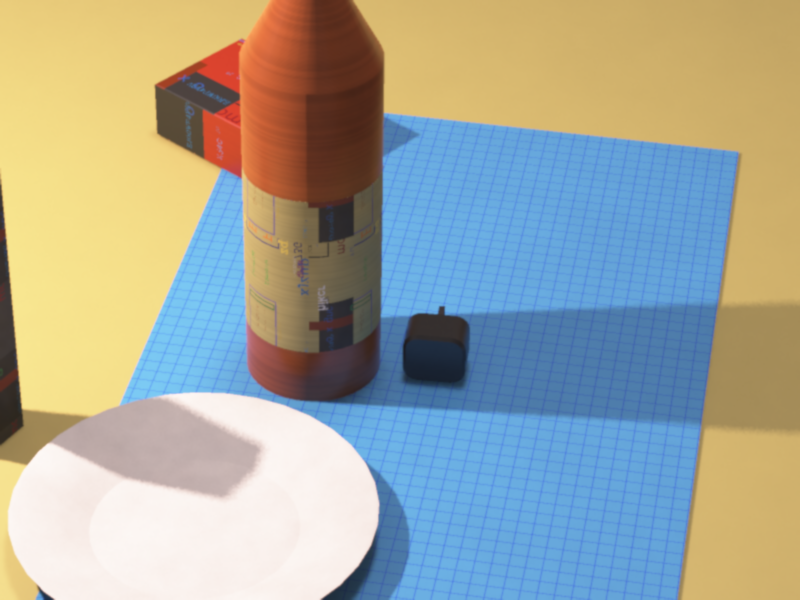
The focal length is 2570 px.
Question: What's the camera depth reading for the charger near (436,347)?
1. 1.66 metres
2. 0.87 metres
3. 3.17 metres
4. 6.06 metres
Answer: 1. 1.66 metres

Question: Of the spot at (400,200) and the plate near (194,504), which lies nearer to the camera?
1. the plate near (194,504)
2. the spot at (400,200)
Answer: 1. the plate near (194,504)

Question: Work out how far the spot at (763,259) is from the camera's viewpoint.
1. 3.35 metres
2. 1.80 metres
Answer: 2. 1.80 metres

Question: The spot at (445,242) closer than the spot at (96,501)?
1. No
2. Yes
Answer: 1. No

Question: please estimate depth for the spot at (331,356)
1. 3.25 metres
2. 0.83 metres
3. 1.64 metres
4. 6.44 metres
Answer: 3. 1.64 metres

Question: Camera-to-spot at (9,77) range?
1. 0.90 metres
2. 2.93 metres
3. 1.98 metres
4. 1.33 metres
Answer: 3. 1.98 metres

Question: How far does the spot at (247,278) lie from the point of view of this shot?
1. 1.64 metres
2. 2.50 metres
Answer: 1. 1.64 metres

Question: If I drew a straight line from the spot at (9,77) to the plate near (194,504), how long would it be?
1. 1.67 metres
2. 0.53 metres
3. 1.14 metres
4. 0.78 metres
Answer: 2. 0.53 metres

